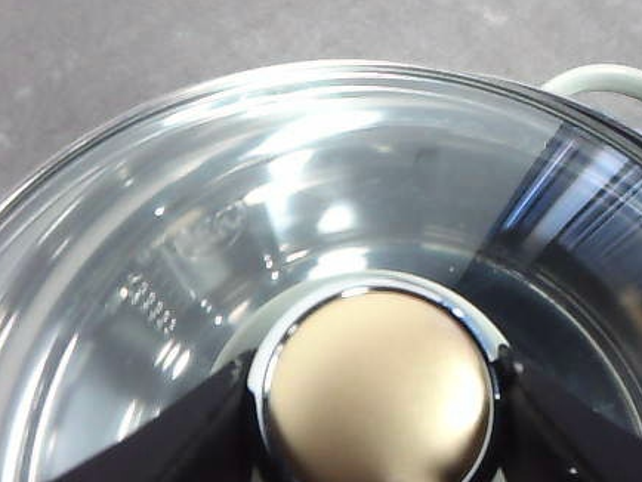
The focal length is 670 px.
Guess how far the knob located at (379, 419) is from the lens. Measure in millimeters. about 104 millimeters
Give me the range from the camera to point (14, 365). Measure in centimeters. about 18 centimeters
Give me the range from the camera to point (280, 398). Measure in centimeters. about 11 centimeters
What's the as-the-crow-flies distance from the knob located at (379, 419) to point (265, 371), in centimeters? about 2 centimeters
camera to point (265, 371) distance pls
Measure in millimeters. about 111 millimeters
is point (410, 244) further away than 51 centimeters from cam no
